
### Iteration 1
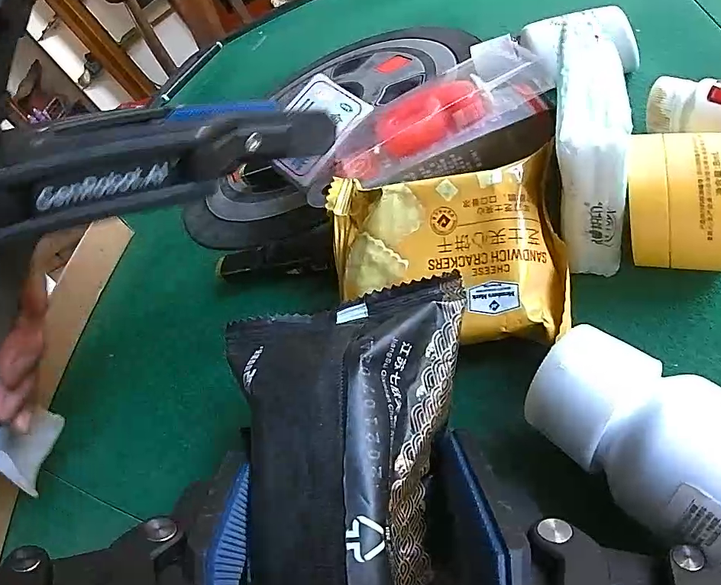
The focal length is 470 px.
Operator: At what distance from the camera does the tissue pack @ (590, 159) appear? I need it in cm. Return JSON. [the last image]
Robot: {"estimate_cm": 10.2}

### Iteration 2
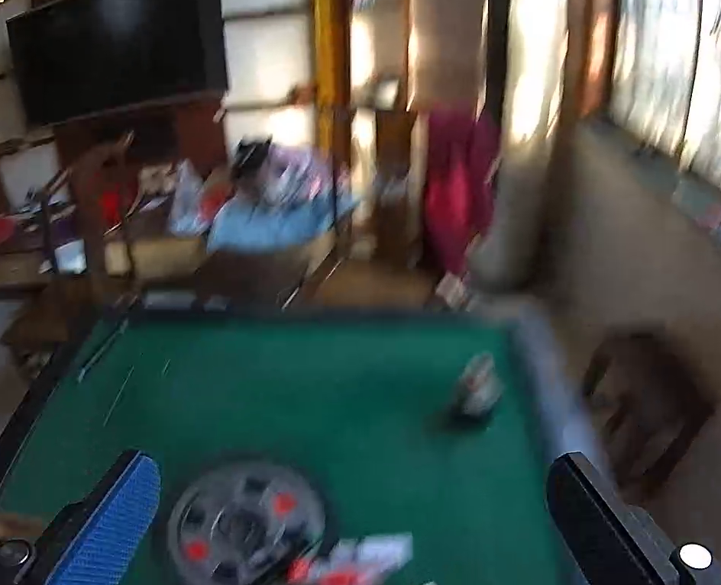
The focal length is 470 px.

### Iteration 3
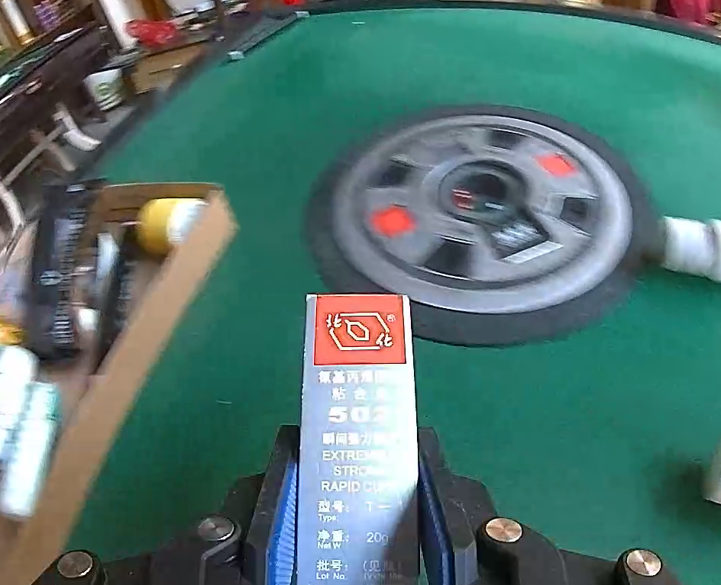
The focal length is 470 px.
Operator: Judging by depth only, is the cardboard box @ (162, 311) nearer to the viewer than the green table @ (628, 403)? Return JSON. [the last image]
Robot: {"estimate": false}
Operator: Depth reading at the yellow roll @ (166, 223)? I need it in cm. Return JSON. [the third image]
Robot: {"estimate_cm": 28.8}
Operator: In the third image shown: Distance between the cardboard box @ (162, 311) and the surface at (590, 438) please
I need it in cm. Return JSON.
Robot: {"estimate_cm": 24.4}
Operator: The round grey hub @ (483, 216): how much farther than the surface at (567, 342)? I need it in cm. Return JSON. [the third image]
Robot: {"estimate_cm": 6.3}
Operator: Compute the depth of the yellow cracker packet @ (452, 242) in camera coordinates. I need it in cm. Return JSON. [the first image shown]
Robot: {"estimate_cm": 13.0}
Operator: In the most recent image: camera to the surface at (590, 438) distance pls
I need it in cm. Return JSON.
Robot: {"estimate_cm": 18.8}
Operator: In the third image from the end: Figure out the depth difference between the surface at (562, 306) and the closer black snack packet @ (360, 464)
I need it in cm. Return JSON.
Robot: {"estimate_cm": 3.3}
